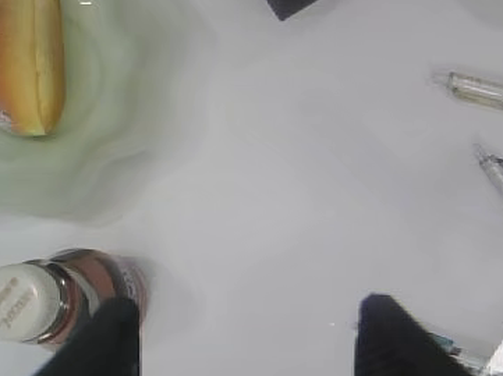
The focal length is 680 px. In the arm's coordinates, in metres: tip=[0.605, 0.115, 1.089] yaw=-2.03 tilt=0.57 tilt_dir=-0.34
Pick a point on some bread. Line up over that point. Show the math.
Bread: at (9, 31)
Spot straight below the gripper: (275, 315)
Offset right in the image ≈ -0.162 m
Offset up in the image ≈ 0.169 m
Image right, in the arm's axes = (cos(yaw), sin(yaw)) = (cos(-2.03), sin(-2.03)) = (-0.443, -0.896)
Image up, in the arm's axes = (-sin(yaw), cos(yaw)) = (0.896, -0.443)
Move = offset right · image right + offset up · image up = -0.162 · (-0.443, -0.896) + 0.169 · (0.896, -0.443) = (0.223, 0.070) m
New position = tip + move = (0.605, 0.115) + (0.223, 0.070) = (0.828, 0.185) m
Length of the move = √(0.223² + 0.070²) = 0.234 m
Lined up before the move (within 0.02 m)? 0.234 ≥ 0.02, so no
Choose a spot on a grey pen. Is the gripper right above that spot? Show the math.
Grey pen: at (499, 170)
Spot straight below the gripper: (275, 315)
Offset right in the image ≈ 0.141 m
Offset up in the image ≈ 0.092 m
Image right, in the arm's axes = (cos(yaw), sin(yaw)) = (cos(-2.03), sin(-2.03)) = (-0.443, -0.896)
Image up, in the arm's axes = (-sin(yaw), cos(yaw)) = (0.896, -0.443)
Move = offset right · image right + offset up · image up = 0.141 · (-0.443, -0.896) + 0.092 · (0.896, -0.443) = (0.020, -0.167) m
New position = tip + move = (0.605, 0.115) + (0.020, -0.167) = (0.625, -0.052) m
Length of the move = √(0.020² + (-0.167)²) = 0.168 m
Lined up (within 0.02 m)? 0.168 ≥ 0.02, so no
